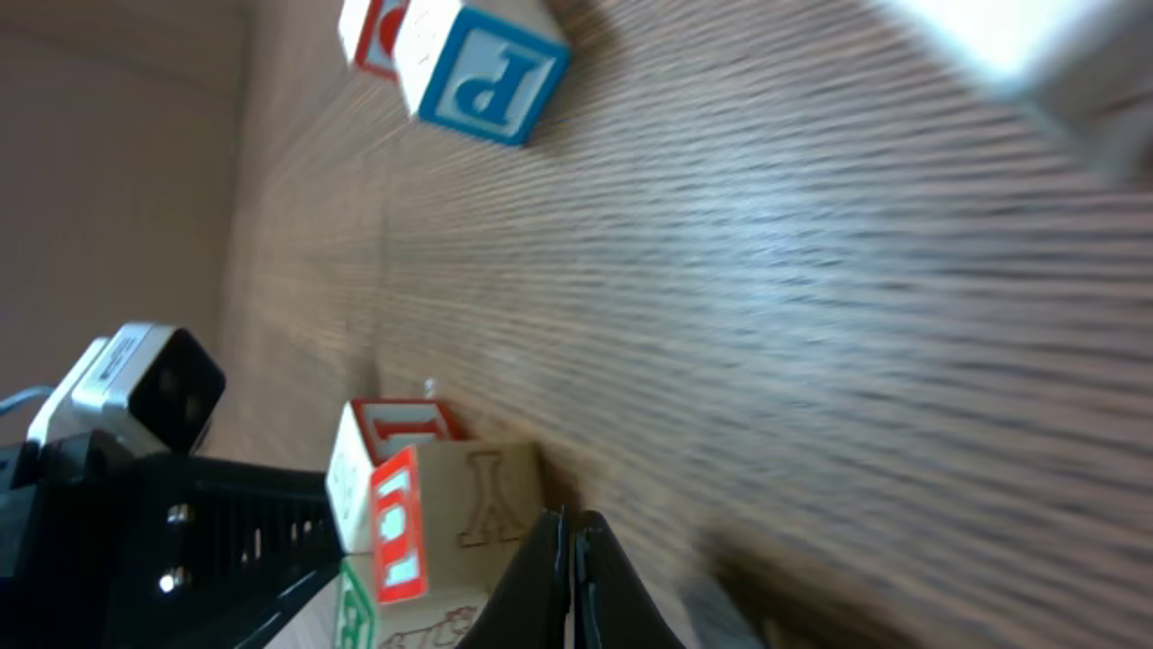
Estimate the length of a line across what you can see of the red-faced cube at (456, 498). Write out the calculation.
Physical span ~ 3.0 cm
Endpoints: (455, 444), (458, 594)
Span in the image = sqrt((458 - 455)**2 + (594 - 444)**2) = 150 px
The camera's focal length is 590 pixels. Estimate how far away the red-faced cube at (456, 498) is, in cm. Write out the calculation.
Depth = focal length * physical span / span in the image = 590 * 3.0 / 150 = 11.8 cm
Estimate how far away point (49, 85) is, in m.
0.635
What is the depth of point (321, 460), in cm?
28.7
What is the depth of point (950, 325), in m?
0.069
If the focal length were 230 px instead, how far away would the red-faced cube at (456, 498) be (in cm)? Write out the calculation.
Depth = focal length * physical span / span in the image = 230 * 3.0 / 150 = 4.6 cm
